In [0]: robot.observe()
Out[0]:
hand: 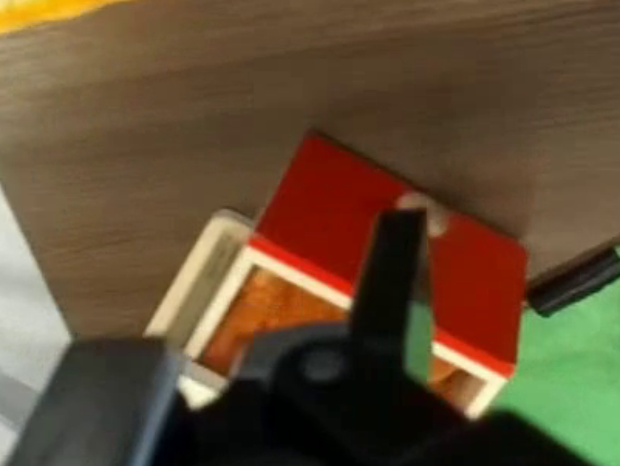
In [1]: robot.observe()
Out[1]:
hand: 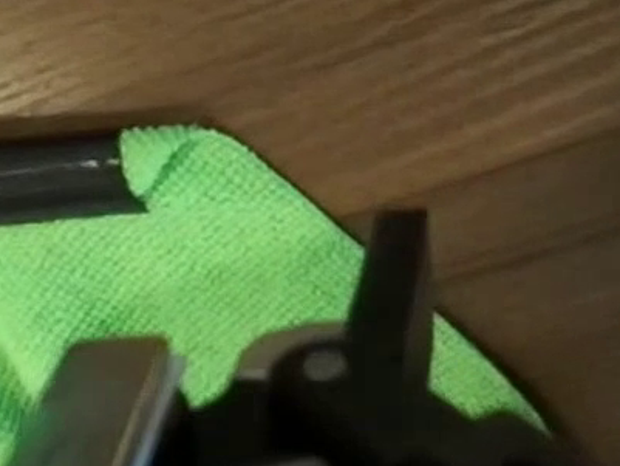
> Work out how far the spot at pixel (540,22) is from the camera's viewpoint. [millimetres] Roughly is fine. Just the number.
221
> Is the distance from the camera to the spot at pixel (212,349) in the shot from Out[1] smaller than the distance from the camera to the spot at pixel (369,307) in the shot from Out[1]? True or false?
false
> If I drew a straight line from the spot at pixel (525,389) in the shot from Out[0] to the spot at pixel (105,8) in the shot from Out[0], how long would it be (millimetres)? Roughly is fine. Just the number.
264
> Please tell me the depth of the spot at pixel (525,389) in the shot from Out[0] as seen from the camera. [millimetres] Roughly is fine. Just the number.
556
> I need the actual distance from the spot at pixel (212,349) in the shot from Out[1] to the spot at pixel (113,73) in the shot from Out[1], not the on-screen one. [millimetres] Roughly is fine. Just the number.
68
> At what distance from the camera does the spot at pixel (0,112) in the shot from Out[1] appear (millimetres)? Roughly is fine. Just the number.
268
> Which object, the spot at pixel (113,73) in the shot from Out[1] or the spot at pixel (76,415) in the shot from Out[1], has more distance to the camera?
spot at pixel (113,73) in the shot from Out[1]
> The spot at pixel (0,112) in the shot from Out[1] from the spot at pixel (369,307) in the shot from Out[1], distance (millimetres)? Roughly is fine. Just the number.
161
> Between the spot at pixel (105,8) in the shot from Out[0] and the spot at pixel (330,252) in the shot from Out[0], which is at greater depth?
spot at pixel (105,8) in the shot from Out[0]
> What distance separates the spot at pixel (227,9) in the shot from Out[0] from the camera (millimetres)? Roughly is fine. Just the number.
511
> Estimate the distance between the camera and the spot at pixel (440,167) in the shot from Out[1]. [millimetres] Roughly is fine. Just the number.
245
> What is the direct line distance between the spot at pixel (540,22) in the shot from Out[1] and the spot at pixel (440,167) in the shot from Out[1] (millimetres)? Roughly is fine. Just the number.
41
